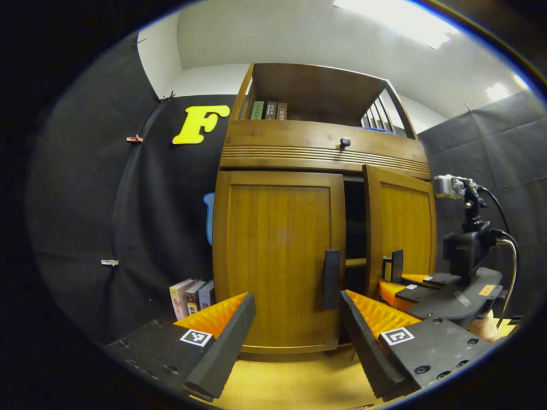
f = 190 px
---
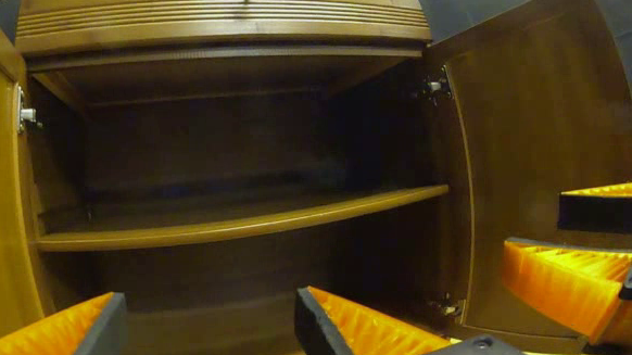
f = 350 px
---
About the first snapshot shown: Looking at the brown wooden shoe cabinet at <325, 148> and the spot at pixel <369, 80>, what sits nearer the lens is the brown wooden shoe cabinet at <325, 148>.
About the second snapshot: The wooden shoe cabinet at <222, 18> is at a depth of 349 millimetres.
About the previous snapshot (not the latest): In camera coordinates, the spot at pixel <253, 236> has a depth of 366 millimetres.
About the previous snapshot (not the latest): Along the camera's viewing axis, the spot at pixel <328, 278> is 316 millimetres out.
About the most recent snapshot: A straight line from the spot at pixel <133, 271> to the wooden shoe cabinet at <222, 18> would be 558 millimetres long.
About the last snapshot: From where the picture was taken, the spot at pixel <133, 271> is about 598 millimetres away.
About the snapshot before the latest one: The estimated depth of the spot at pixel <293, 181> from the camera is 380 millimetres.
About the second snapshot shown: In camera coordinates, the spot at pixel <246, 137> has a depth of 680 millimetres.
